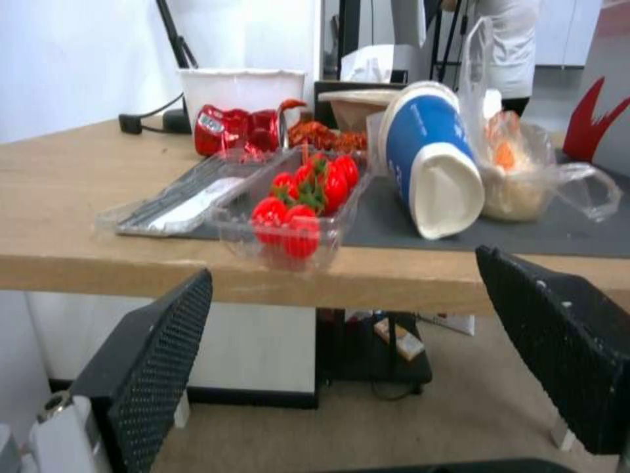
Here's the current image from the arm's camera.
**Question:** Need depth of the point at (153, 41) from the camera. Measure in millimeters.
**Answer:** 762 millimeters.

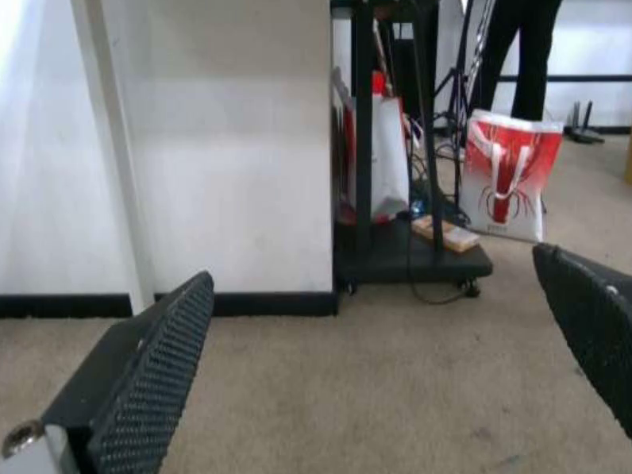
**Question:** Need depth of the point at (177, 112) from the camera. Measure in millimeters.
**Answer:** 843 millimeters.

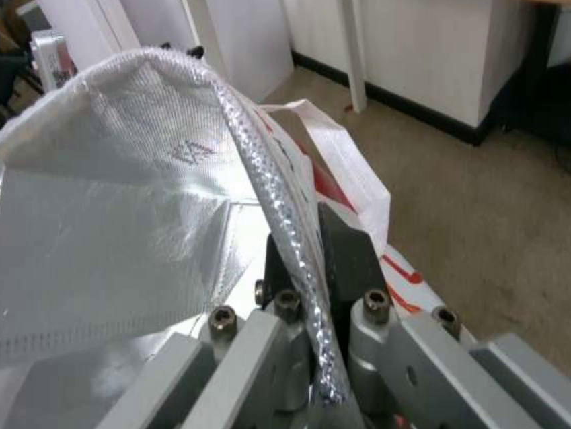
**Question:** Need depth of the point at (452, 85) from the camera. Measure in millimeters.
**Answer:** 1004 millimeters.

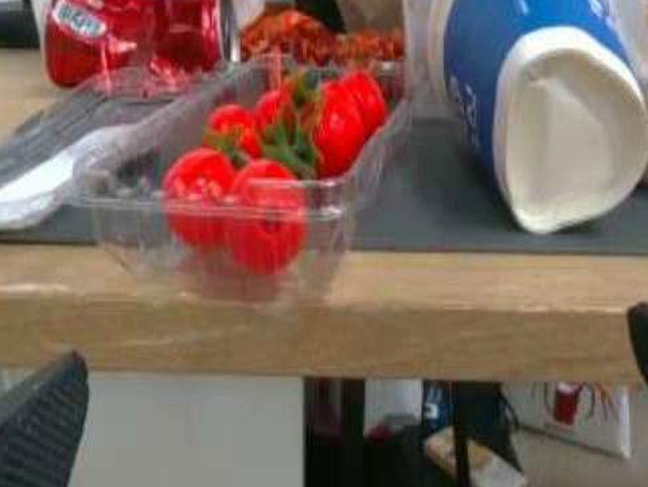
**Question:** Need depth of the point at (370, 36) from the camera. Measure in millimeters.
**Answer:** 465 millimeters.

